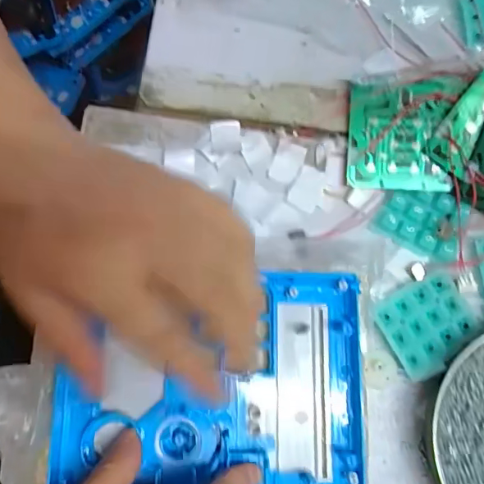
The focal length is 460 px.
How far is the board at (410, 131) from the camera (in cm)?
30.4
